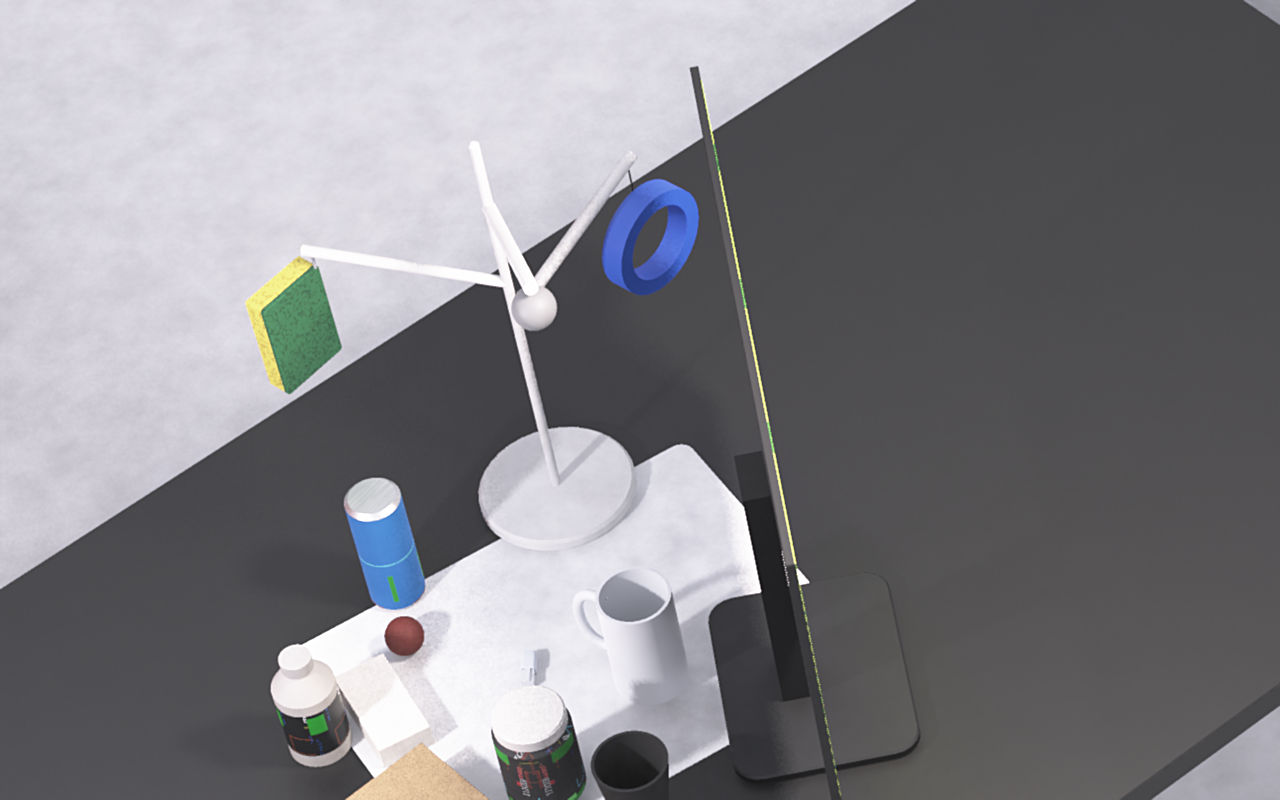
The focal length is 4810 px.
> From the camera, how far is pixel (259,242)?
20.0 feet
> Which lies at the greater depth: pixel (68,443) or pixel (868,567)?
pixel (68,443)
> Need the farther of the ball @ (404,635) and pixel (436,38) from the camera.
pixel (436,38)
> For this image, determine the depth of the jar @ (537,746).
13.9 feet
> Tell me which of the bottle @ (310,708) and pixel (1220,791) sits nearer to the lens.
the bottle @ (310,708)
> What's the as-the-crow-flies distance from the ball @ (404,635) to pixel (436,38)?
6.6 feet
